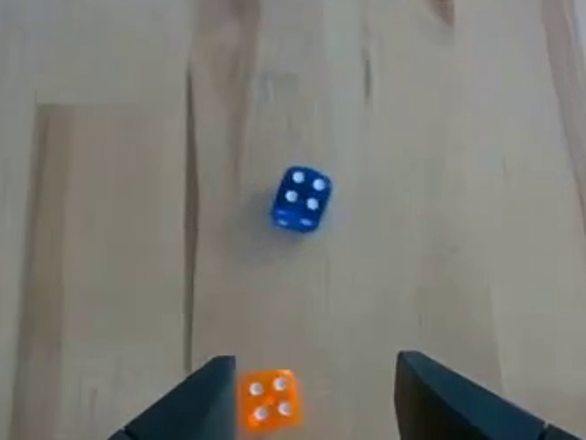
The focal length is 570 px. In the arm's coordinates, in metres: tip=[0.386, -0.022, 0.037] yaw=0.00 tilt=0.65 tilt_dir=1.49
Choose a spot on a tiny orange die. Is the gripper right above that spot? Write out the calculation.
Tiny orange die: at (266, 388)
Where the gripper would land: (304, 407)
Gap right in the image: about -0.010 m
Gap up in the image: about 0.005 m
Image right, in the arm's axes = (cos(yaw), sin(yaw)) = (cos(0.00), sin(0.00)) = (1.000, 0.000)
Image up, in the arm's axes = (-sin(yaw), cos(yaw)) = (0.000, 1.000)
Move = gap right * image right + gap up * image up = -0.010 * (1.000, 0.000) + 0.005 * (0.000, 1.000) = (-0.010, 0.005) m
Goal = tip + move = (0.386, -0.022) + (-0.010, 0.005) = (0.376, -0.017) m
Length of the move = sqrt((-0.010)^2 + 0.005^2) = 0.011 m
Lined up (within 0.02 m)? 0.011 < 0.02, so yes
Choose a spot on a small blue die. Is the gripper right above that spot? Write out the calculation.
Small blue die: at (301, 201)
Where the gripper would land: (304, 407)
Gap right in the image: about -0.001 m
Gap up in the image: about 0.053 m
Image right, in the arm's axes = (cos(yaw), sin(yaw)) = (cos(0.00), sin(0.00)) = (1.000, 0.000)
Image up, in the arm's axes = (-sin(yaw), cos(yaw)) = (0.000, 1.000)
Move = gap right * image right + gap up * image up = -0.001 * (1.000, 0.000) + 0.053 * (0.000, 1.000) = (-0.001, 0.053) m
Goal = tip + move = (0.386, -0.022) + (-0.001, 0.053) = (0.385, 0.031) m
Length of the move = sqrt((-0.001)^2 + 0.053^2) = 0.053 m
Lined up (within 0.02 m)? 0.053 >= 0.02, so no
